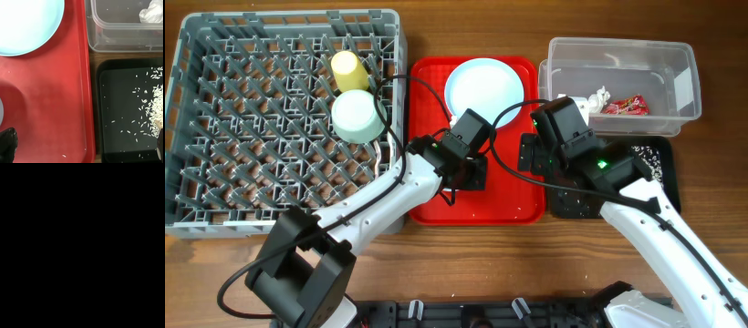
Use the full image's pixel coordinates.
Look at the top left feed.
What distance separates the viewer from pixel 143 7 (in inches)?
10.82

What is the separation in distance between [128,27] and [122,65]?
0.101 meters

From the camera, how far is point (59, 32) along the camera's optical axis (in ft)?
0.900

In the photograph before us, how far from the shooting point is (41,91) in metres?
0.264

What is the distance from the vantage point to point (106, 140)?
0.252 metres

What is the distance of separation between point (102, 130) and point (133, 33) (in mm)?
166

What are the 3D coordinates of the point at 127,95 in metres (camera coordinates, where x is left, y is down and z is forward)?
(-0.083, 0.025, 0.259)

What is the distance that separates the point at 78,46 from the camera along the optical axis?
0.271 metres

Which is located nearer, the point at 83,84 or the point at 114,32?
the point at 114,32

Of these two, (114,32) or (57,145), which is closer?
(114,32)

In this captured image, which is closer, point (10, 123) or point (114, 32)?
point (114, 32)

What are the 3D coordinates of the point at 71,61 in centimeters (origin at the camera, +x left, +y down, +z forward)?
(1.8, -3.6, 26.8)

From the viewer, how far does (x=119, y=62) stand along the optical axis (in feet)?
0.853

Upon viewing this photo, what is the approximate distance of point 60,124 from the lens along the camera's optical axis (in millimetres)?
257

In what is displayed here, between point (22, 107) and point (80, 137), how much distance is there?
0.114m

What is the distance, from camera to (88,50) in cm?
26.6

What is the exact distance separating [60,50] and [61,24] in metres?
0.052
